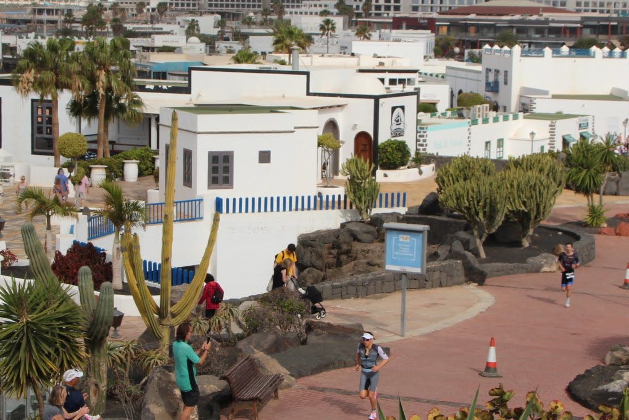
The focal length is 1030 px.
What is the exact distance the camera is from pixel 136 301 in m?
12.8

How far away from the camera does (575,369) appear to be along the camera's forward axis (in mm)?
13776

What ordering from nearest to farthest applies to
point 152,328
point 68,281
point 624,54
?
1. point 152,328
2. point 68,281
3. point 624,54

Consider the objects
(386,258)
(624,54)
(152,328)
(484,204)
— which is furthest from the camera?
(624,54)

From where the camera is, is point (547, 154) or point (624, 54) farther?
point (624, 54)

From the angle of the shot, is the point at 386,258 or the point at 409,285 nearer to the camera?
the point at 386,258

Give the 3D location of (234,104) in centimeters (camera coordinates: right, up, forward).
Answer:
(-251, 328, 3238)

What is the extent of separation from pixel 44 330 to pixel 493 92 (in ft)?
163

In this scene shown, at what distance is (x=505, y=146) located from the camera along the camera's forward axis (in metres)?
45.4

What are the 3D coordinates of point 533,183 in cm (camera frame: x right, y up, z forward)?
(485, 57, 2267)

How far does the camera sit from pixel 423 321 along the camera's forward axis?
16842 mm

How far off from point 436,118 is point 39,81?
713 inches

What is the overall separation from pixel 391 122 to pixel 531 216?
14077mm

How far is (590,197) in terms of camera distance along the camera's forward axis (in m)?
28.1

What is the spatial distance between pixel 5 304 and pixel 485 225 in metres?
13.8

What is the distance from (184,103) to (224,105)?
18.4ft

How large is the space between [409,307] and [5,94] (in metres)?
24.0

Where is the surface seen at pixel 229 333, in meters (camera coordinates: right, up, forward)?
(-1.22, -1.76, 14.99)

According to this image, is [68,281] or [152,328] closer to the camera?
[152,328]

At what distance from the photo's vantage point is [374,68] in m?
48.4

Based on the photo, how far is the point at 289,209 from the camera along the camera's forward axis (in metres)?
25.8

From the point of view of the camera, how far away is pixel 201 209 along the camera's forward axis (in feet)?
84.3

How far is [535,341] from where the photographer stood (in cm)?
1550
